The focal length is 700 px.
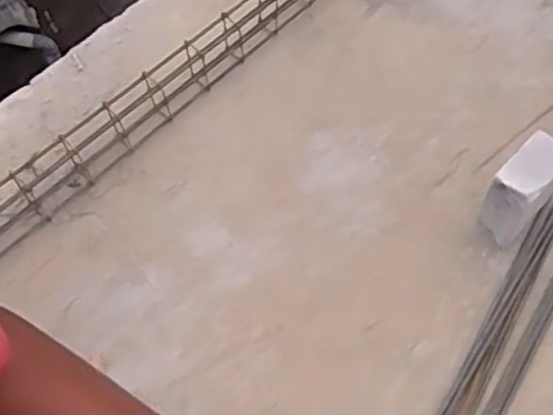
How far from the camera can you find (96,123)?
6.164 feet

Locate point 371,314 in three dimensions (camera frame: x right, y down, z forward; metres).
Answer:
(0.232, 0.260, 1.693)

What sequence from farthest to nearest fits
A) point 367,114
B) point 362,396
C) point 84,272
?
point 367,114
point 84,272
point 362,396

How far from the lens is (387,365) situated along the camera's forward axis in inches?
63.23

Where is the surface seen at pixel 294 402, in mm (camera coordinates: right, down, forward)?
(41, 430, 1560)

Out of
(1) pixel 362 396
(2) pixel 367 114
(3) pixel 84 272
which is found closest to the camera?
(1) pixel 362 396

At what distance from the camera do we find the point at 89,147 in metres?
1.878

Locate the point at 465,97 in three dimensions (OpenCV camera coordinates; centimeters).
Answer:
(56.2, -32.5, 202.7)

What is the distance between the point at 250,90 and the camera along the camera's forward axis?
207.9 centimetres

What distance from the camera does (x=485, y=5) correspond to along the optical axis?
2238 mm

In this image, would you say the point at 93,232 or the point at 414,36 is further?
the point at 414,36

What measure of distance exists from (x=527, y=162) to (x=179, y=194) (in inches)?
35.94

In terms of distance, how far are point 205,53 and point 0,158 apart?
0.646 meters

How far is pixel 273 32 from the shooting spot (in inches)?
86.23

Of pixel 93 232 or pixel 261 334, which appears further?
pixel 93 232

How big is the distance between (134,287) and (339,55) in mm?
939

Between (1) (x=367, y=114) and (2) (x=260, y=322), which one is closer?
(2) (x=260, y=322)

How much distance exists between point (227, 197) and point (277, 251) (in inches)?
8.66

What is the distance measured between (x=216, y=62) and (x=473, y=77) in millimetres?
776

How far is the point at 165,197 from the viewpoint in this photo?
1.919m

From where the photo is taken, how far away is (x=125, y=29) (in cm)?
222.5

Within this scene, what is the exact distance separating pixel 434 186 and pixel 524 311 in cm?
41.2

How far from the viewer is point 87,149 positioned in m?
1.877
